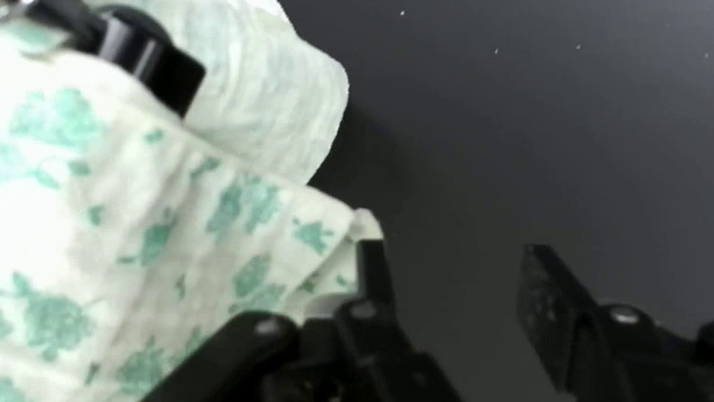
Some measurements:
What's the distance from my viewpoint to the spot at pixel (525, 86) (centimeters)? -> ~29.8 centimeters
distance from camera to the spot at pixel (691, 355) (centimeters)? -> ~12.3 centimeters
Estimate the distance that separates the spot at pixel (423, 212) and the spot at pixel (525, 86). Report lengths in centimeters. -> ~7.7 centimeters
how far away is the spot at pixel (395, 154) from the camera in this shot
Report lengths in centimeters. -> ~31.6 centimeters
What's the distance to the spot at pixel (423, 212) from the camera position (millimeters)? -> ~320 millimeters
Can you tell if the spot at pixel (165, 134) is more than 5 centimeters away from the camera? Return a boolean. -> true
